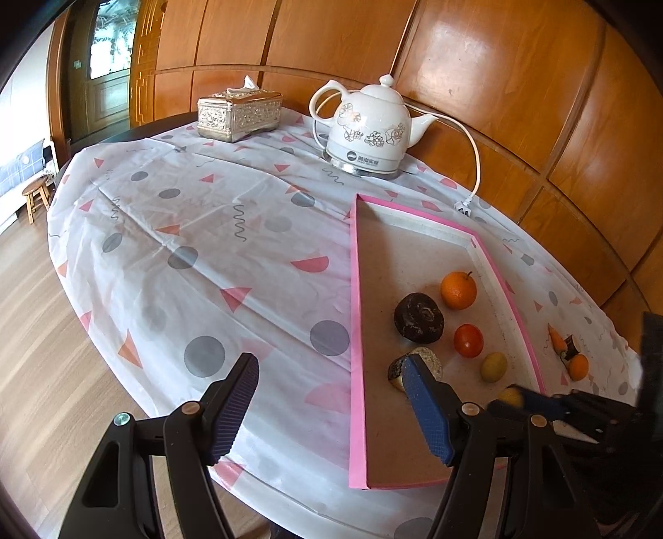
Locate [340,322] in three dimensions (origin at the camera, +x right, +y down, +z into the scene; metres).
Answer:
(0.009, 0.027, 0.203)

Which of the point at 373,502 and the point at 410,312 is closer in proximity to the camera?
the point at 373,502

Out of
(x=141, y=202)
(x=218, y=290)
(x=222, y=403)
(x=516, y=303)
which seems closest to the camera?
(x=222, y=403)

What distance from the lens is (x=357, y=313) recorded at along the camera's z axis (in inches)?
7.05

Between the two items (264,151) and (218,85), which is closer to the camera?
(264,151)

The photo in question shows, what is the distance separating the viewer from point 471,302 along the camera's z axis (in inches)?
8.88

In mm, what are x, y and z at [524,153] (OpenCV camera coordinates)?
(403, -281, 353)

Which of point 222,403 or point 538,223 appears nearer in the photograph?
point 222,403

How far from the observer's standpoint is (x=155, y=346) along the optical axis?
0.15 m

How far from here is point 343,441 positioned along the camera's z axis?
0.14 m

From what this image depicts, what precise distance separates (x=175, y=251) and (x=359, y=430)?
0.708 feet

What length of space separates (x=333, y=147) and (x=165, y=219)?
0.32 metres

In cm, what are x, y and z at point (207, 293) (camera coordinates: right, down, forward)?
(-9.8, 0.4, 19.0)

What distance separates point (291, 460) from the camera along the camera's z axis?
0.13 m

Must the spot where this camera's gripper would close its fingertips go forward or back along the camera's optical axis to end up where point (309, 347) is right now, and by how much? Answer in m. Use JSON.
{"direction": "forward", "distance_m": 0.051}

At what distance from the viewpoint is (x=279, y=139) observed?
0.47m

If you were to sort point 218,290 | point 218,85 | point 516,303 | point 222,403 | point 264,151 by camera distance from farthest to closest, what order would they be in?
point 218,85, point 264,151, point 516,303, point 218,290, point 222,403

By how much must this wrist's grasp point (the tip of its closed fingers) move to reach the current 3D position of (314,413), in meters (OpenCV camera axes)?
(-0.009, 0.046, 0.021)

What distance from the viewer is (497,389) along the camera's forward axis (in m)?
0.19

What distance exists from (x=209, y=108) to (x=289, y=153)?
211mm

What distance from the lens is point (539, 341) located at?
26.0 centimetres

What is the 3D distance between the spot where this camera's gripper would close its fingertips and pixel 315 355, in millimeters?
51

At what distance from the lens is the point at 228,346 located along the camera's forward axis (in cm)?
16.7

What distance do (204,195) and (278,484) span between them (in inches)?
12.55

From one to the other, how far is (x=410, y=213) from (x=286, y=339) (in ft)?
0.76

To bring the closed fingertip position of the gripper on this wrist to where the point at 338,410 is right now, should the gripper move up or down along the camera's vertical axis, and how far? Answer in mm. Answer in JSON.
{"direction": "down", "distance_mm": 46}
